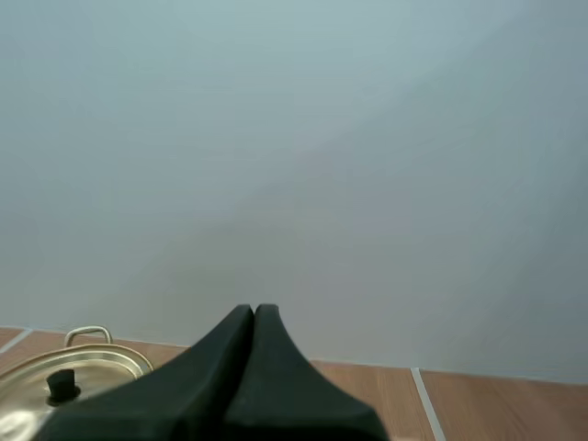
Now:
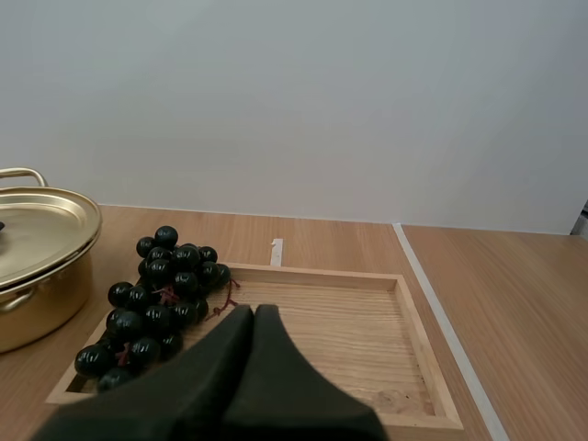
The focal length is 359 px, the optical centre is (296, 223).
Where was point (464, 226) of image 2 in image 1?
[480, 372]
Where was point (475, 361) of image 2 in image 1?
out of view
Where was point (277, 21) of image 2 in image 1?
[306, 206]
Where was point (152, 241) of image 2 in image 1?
hidden
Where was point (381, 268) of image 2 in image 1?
[400, 423]
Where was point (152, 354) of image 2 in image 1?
out of view
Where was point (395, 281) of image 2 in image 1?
out of view
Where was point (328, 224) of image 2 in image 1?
[350, 368]
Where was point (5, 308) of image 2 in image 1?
out of view
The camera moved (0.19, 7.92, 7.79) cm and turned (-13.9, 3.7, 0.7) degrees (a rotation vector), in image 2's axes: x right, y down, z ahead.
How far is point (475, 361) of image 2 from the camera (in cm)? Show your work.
In image 1: out of view, so can't triangulate
Depth: about 30.1 cm
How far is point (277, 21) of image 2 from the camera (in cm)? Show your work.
In image 1: (306, 206)
Lens distortion: small
Without the rotation = (306, 206) rotated by (13.9, -3.7, -0.7) degrees = (282, 116)
Shift in y = 116 - 21 = 95 px
Pixels from centre = 116 - 223 = -107 px
Depth = (focal length * move down - pixels from centre * move ahead) / shift = (359 * 7.92 - (-107) * 7.79) / 95 = (2843.28 - (-833.53)) / 95 = 3676.81 / 95 = 38.7 cm
